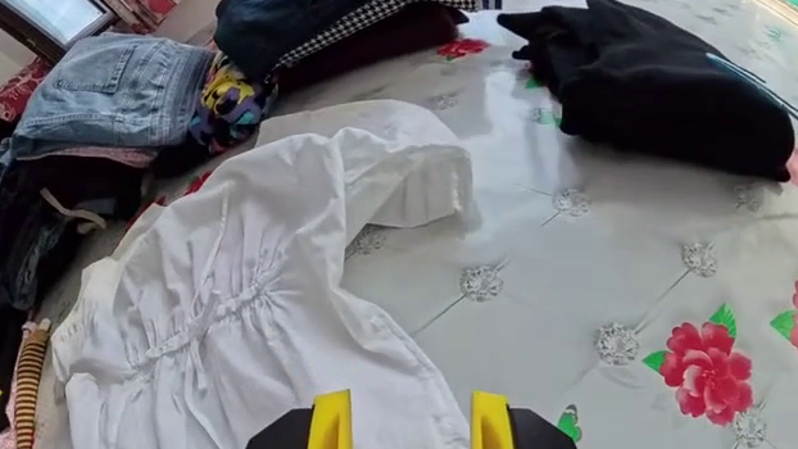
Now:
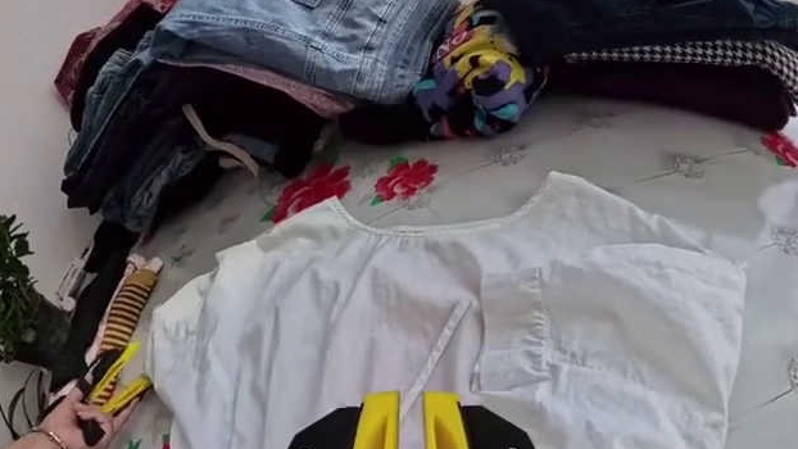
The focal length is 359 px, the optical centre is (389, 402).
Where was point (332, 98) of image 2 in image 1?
[140, 152]
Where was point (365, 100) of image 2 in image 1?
[161, 146]
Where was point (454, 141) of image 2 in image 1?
[225, 152]
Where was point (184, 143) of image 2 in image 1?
[47, 221]
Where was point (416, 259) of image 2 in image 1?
[204, 232]
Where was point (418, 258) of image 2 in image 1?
[205, 230]
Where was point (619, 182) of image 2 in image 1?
[321, 130]
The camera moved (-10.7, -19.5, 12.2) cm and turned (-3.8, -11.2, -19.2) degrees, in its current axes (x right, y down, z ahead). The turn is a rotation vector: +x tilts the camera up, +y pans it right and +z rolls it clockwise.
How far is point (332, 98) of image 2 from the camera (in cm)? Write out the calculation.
Same point in image 1: (140, 152)
Lens distortion: too large to triangulate
Depth by eye ≈ 39.3 cm
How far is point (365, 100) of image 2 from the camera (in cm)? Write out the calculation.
Same point in image 1: (161, 146)
Lens distortion: too large to triangulate
Depth by eye ≈ 38.4 cm
